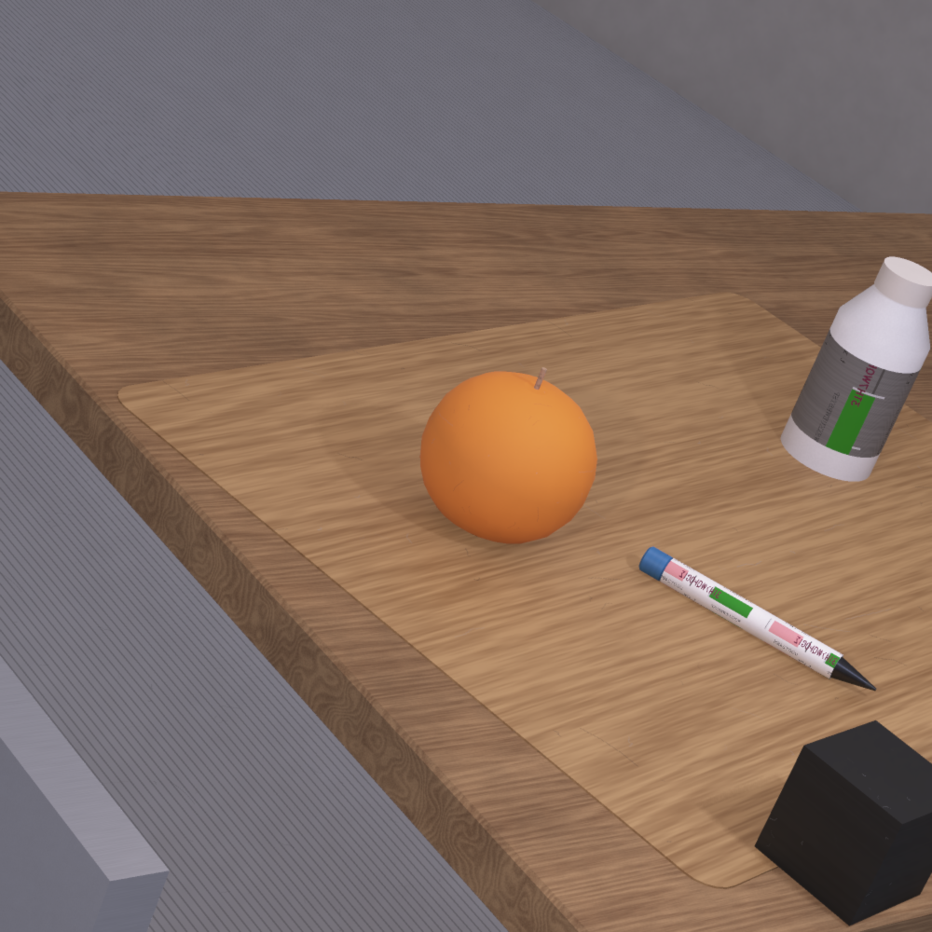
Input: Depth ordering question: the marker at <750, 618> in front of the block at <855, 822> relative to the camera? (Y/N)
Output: N
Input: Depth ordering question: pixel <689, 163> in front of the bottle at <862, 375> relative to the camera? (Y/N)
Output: N
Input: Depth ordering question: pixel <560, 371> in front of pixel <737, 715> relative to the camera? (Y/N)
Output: N
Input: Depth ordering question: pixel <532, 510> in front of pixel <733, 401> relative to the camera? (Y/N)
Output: Y
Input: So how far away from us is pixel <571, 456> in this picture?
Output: 1.20 meters
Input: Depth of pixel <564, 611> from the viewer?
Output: 1.20 meters
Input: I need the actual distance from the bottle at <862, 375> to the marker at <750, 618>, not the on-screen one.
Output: 0.21 meters
